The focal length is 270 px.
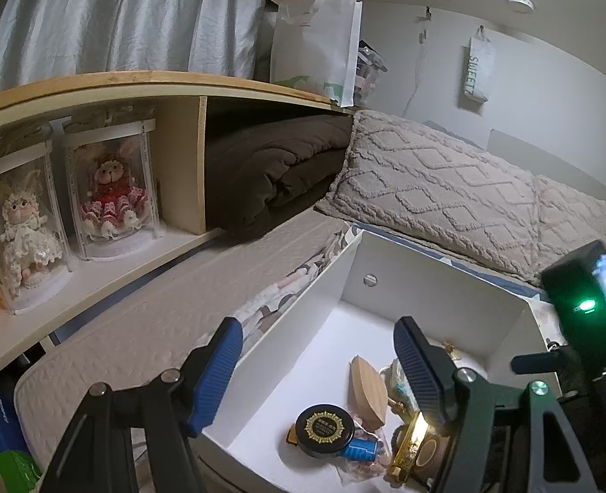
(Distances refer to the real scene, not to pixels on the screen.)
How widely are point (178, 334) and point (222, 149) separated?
35.0 centimetres

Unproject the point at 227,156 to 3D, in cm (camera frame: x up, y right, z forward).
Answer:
(16.8, -14.2, 47.3)

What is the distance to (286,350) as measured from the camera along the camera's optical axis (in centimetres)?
22.4

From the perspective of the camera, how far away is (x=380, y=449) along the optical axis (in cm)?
18.9

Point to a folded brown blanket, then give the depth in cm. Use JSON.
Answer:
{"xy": [275, 175], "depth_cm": 48.3}

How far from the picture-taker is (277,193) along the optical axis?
0.524 m

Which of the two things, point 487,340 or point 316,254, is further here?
point 316,254

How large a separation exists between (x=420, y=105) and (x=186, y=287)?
1220 millimetres

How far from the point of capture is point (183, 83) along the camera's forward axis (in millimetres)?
315

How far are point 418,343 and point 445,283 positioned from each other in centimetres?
26.8

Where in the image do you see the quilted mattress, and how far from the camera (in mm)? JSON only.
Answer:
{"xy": [142, 328], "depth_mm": 296}

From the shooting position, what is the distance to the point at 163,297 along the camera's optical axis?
1.170 ft

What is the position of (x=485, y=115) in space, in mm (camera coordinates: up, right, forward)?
(605, 817, 914)

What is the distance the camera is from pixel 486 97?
0.816 meters

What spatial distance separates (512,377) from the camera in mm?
227

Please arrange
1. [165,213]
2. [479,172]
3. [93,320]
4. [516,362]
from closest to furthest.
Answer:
1. [516,362]
2. [93,320]
3. [165,213]
4. [479,172]

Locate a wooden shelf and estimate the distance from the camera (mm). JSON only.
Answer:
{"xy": [142, 82], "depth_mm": 255}

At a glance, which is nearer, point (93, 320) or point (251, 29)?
point (93, 320)

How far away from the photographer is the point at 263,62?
0.793m

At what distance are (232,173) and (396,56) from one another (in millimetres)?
1104
